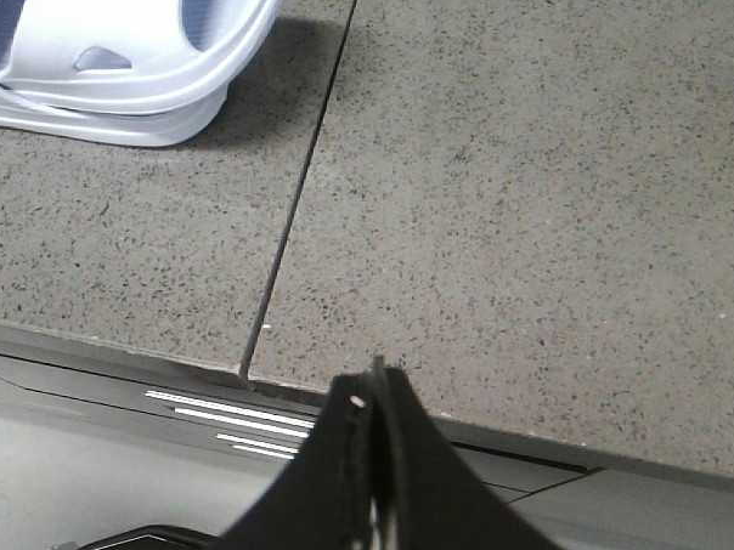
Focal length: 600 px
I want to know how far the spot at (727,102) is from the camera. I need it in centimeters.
34.6 cm.
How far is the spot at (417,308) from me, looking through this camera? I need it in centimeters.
30.1 cm.
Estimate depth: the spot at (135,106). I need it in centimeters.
30.2 cm.
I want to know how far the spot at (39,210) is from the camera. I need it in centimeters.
33.1 cm.
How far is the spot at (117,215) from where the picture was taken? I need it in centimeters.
32.8 cm.
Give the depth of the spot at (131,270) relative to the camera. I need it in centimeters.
31.4 cm.
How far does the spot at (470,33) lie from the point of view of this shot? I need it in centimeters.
37.4 cm.
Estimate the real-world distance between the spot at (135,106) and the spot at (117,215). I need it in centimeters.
6.2 cm.
